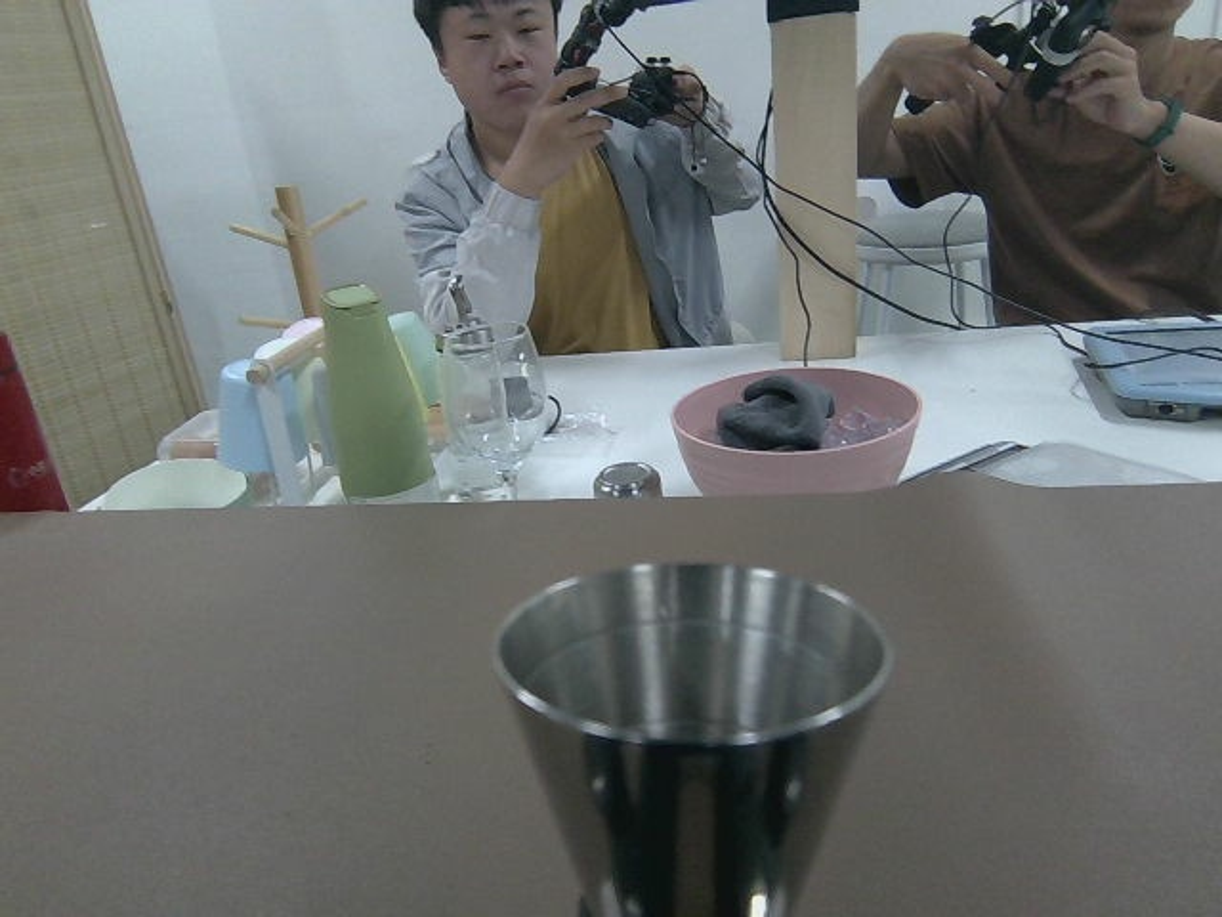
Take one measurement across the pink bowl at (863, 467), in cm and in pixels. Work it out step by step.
True size ≈ 18.6 cm
Edges: (674, 430), (915, 430)
Apparent size = 915 − 674 = 241 px
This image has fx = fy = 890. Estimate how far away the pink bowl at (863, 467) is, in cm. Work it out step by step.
Distance from the camera = focal length × true size ÷ apparent size = 890 × 18.6 ÷ 241 = 68.7 cm
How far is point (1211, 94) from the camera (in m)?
1.302
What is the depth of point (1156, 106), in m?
1.089
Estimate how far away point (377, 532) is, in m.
0.571
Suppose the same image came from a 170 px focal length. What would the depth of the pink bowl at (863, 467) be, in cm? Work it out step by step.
Distance from the camera = focal length × true size ÷ apparent size = 170 × 18.6 ÷ 241 = 13.1 cm
